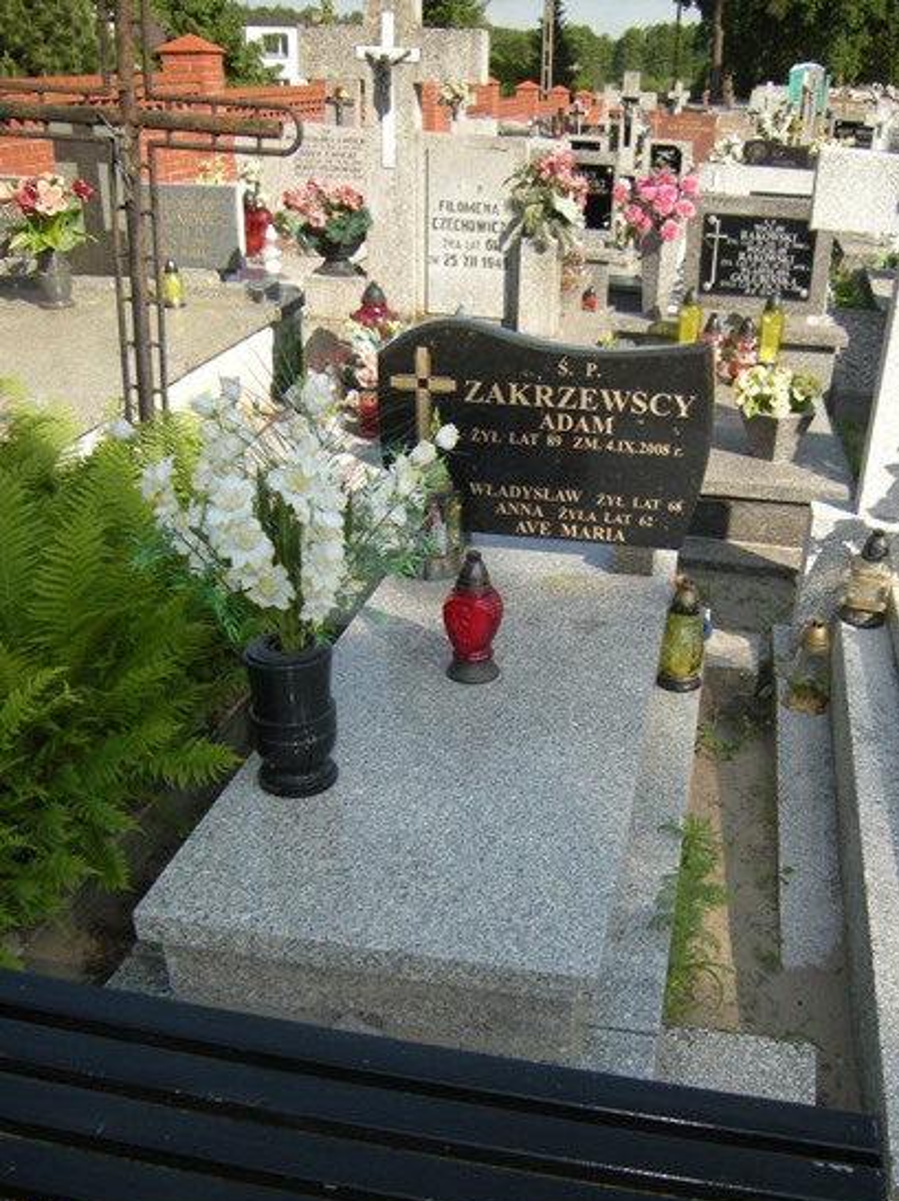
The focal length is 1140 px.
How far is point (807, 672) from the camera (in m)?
3.022
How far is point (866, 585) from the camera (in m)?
3.067
